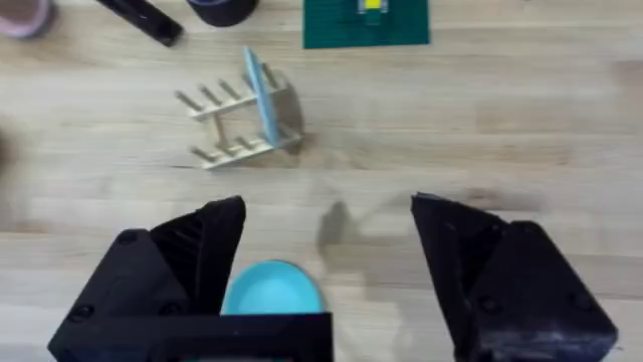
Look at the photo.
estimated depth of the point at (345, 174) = 44.4 cm
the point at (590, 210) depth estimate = 41.0 cm
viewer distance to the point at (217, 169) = 46.2 cm
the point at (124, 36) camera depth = 50.2 cm
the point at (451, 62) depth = 45.3 cm
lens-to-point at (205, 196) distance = 45.7 cm
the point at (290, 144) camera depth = 44.9 cm
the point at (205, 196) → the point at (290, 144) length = 12.5 cm
